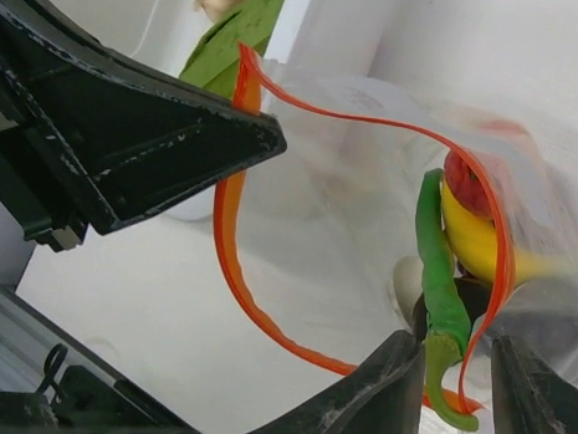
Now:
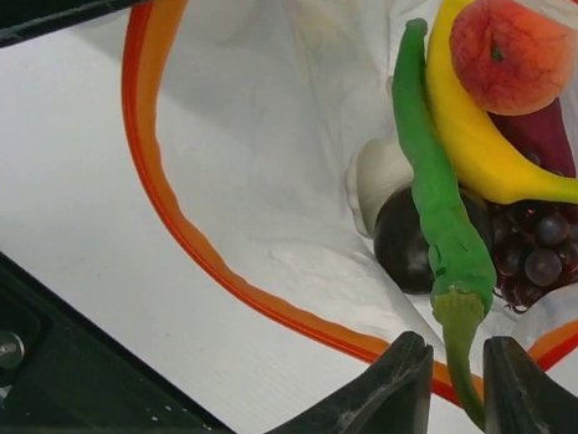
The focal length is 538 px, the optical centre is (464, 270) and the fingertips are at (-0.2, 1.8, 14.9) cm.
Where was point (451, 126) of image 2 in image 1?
[460, 235]
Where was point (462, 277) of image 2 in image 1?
[439, 324]
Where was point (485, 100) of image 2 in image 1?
[470, 209]
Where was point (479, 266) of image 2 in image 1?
[456, 318]
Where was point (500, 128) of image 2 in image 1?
[494, 229]
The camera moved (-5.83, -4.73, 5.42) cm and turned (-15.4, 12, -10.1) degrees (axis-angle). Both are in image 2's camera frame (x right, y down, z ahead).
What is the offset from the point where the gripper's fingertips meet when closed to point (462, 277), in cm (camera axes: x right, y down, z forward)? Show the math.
Match in image 1: (439, 324)
Lens distortion: small
Without the rotation = (439, 324) rotated by (15.4, -12, 10.1) degrees = (326, 162)
Shift in x = 326 - 462 = -136 px
Pixels from centre = 326 - 464 = -138 px
Depth = (focal length · move right - pixels from centre · move ahead) / shift = (538 · (-5.83) - (-138) · 5.42) / (-136) = (-3136.54 - (-747.96)) / (-136) = -2388.58 / (-136) = 17.6 cm
Right of the camera = (x - centre x) · depth / focal length = (462 - 464) · 17.6 / 538 = -0.1 cm
Down from the camera = (y - centre y) · depth / focal length = (277 - 270) · 17.6 / 538 = 0.2 cm
Offset = (right, down, depth) - fingertips = (-0.1, 0.2, 17.6) - (-0.2, 1.8, 14.9) = (0.1, -1.6, 2.7) cm
Between the fingers? no
